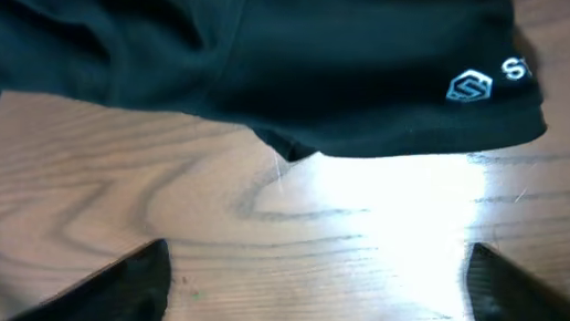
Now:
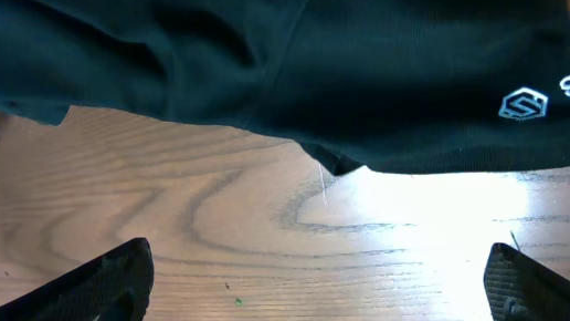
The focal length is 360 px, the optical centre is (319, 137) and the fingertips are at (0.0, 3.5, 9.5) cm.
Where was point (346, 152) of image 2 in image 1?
[299, 138]
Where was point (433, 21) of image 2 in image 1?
[379, 3]
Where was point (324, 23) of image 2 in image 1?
[271, 6]
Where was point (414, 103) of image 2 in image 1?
[366, 87]
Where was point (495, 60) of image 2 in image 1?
[443, 42]
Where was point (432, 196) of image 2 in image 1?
[387, 180]
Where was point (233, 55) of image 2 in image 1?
[180, 38]
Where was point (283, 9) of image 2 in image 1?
out of view
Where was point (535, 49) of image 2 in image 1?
[479, 31]
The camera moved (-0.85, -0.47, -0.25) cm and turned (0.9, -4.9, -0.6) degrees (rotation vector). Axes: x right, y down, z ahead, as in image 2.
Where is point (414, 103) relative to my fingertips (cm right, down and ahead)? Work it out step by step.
Match in image 1: (366, 87)
Lens distortion: small
Without the rotation = (366, 87) rotated by (-0.9, 4.9, 0.6) degrees = (398, 93)
Disparity in x = 398 - 414 = -16 px
Pixels from centre = 398 - 319 = 79 px
Depth = (focal length · move right - pixels from centre · move ahead) / disparity = (360 · (-0.85) - 79 · (-0.25)) / (-16) = (-306 - (-19.75)) / (-16) = -286.25 / (-16) = 17.9 cm
Right of the camera = (x - centre x) · depth / focal length = (414 - 319) · 17.9 / 360 = 4.7 cm
Down from the camera = (y - centre y) · depth / focal length = (103 - 137) · 17.9 / 360 = -1.7 cm
Offset = (right, down, depth) - fingertips = (4.7, -1.7, 17.9) - (0.0, 3.5, 9.5) = (4.7, -5.2, 8.4) cm
Would the fingertips close on that exact spot? no
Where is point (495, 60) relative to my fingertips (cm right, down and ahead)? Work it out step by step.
Match in image 1: (443, 42)
Lens distortion: small
Without the rotation = (443, 42) rotated by (-0.9, 4.9, 0.6) degrees = (479, 46)
Disparity in x = 479 - 495 = -16 px
Pixels from centre = 479 - 319 = 160 px
Depth = (focal length · move right - pixels from centre · move ahead) / disparity = (360 · (-0.85) - 160 · (-0.25)) / (-16) = (-306 - (-40)) / (-16) = -266 / (-16) = 16.6 cm
Right of the camera = (x - centre x) · depth / focal length = (495 - 319) · 16.6 / 360 = 8.1 cm
Down from the camera = (y - centre y) · depth / focal length = (60 - 137) · 16.6 / 360 = -3.6 cm
Offset = (right, down, depth) - fingertips = (8.1, -3.6, 16.6) - (0.0, 3.5, 9.5) = (8.1, -7.1, 7.1) cm
Would the fingertips close on that exact spot? no
